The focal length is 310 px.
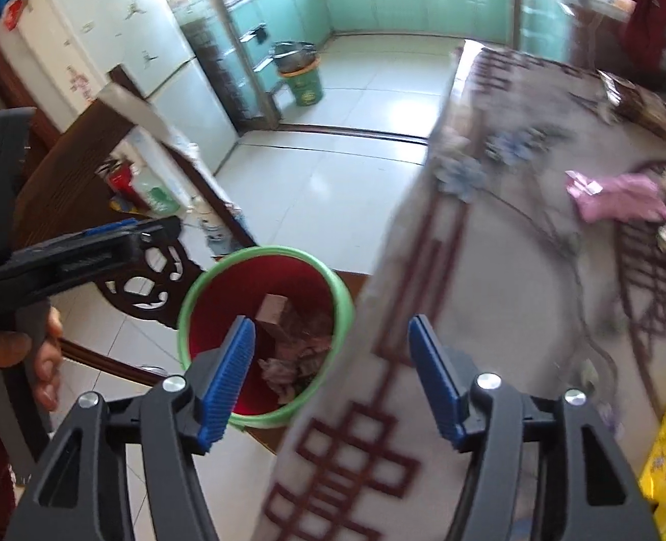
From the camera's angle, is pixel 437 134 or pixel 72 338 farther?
pixel 72 338

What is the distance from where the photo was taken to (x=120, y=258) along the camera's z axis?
0.133m

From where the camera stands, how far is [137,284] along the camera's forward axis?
46.8 cm

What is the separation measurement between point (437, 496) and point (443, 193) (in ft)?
0.967

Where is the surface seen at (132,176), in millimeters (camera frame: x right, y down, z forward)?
(-1077, -479, 1373)

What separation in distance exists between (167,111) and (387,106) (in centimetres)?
116.2

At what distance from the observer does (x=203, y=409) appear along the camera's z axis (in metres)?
0.072

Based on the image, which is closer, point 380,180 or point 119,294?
point 119,294

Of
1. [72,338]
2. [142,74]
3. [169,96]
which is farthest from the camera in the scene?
[72,338]

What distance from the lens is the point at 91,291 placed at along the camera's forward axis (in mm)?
1445

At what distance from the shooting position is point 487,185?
1.010ft

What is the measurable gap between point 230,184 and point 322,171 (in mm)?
506

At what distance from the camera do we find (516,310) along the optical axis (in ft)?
0.799

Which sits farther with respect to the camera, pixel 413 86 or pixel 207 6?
pixel 413 86

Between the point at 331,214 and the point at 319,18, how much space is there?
1.961 meters

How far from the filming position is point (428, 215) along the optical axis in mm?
309

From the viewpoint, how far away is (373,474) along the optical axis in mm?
213

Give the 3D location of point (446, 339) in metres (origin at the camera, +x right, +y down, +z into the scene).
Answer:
(0.096, 0.060, 0.251)

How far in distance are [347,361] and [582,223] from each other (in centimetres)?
28.6

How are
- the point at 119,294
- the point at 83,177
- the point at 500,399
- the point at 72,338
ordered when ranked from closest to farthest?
the point at 500,399
the point at 83,177
the point at 119,294
the point at 72,338

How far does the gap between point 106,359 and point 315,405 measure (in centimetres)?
36.6

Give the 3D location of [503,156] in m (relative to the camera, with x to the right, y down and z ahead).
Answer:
(0.207, -0.133, 0.320)

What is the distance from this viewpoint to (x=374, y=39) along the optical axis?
2036 mm
